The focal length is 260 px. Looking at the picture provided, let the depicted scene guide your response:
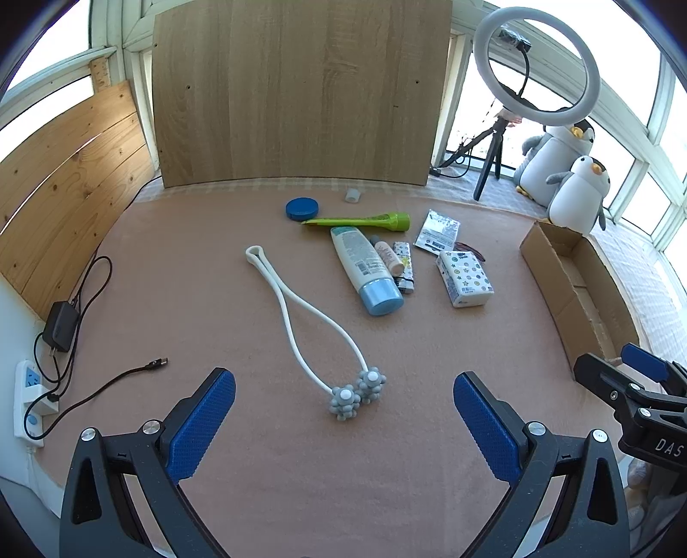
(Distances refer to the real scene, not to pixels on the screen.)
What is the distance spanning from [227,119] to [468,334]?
519 mm

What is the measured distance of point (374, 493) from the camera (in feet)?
0.592

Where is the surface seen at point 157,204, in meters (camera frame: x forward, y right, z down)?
(0.404, -0.369, -0.174)

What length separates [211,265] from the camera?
12.58 inches

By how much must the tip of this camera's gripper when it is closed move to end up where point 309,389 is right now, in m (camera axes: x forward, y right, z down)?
(0.107, -0.033, 0.057)

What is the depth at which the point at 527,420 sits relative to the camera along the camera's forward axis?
220 mm

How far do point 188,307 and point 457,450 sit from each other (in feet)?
1.092

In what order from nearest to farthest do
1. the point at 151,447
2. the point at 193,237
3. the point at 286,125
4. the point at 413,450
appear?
the point at 151,447
the point at 413,450
the point at 193,237
the point at 286,125

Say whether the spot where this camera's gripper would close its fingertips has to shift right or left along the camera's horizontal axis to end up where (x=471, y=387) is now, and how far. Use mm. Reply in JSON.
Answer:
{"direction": "right", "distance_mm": 50}

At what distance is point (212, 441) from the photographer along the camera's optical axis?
0.195 metres

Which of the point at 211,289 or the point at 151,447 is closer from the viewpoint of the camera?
the point at 151,447

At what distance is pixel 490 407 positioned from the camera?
0.077 meters

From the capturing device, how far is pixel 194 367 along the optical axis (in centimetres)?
23.7

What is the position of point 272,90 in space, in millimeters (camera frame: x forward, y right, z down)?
(345, -124, -348)

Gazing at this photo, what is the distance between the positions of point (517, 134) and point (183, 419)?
0.823 m

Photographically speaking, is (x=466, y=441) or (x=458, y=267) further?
(x=458, y=267)

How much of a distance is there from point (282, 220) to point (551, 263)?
0.418 meters

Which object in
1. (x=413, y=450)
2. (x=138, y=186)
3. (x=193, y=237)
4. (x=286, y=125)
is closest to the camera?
(x=413, y=450)

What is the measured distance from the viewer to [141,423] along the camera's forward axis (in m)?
0.189

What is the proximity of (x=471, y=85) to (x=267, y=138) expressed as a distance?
1.510 feet

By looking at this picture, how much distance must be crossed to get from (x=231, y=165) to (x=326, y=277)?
321 millimetres

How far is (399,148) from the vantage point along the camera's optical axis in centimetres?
43.2

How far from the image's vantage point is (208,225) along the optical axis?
1.205 ft

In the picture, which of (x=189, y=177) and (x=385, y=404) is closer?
(x=385, y=404)

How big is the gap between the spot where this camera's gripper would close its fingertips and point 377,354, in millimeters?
141

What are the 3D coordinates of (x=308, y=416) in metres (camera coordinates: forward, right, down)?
(0.221, -0.033, 0.113)

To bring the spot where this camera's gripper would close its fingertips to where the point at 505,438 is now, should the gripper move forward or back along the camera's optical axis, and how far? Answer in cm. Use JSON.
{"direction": "back", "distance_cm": 6.9}
